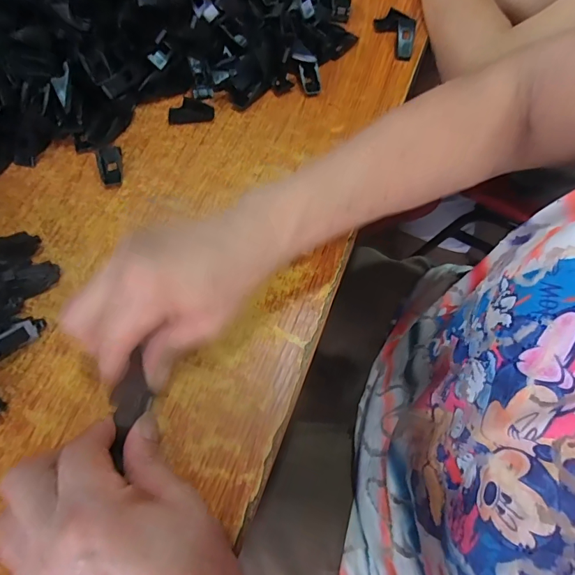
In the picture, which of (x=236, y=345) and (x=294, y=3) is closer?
(x=236, y=345)

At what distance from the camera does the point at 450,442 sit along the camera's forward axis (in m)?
0.240

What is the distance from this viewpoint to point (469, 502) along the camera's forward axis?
21.9 cm

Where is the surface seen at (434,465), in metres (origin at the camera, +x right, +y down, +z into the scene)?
(0.096, 0.116, 0.263)

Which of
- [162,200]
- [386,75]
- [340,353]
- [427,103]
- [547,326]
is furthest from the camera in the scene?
[340,353]

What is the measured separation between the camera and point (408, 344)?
36.6 centimetres

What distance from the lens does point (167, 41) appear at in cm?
37.5

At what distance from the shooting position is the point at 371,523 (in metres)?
0.349

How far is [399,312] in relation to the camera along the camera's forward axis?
460mm

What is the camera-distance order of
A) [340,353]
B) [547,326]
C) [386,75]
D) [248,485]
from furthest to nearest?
1. [340,353]
2. [386,75]
3. [248,485]
4. [547,326]

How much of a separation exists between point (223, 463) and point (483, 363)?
165 millimetres

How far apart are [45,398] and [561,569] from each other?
29.3cm

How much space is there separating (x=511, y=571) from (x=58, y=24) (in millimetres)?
471

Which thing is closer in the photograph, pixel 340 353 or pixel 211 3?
pixel 211 3

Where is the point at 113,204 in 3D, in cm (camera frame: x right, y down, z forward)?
(-14.4, -6.9, 33.4)

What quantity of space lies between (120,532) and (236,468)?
0.283ft

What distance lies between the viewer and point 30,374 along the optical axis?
0.272 m

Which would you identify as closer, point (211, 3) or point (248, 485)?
point (248, 485)

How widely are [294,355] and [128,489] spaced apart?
0.129 meters

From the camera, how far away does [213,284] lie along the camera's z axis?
0.224 m

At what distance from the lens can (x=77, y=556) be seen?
0.559 ft

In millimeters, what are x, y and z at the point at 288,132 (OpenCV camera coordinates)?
(1, -143, 372)

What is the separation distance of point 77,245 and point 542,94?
33.9cm
